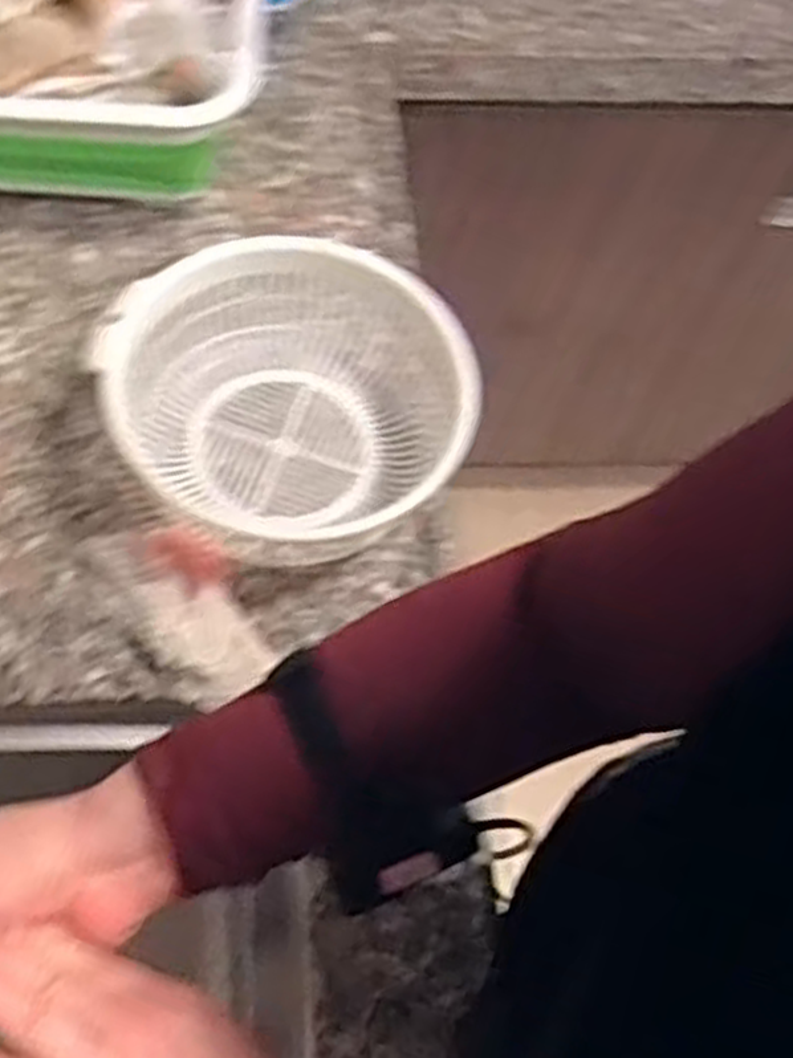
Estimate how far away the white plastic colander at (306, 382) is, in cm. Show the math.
Endpoints: (97, 400), (482, 400)
Real span ≈ 22.9 cm
Span in pixels = 482 − 97 = 385 px
Focal length ≈ 1060 px
Distance = focal length × real span / span in pixels = 1060 × 22.9 / 385 = 63.0 cm
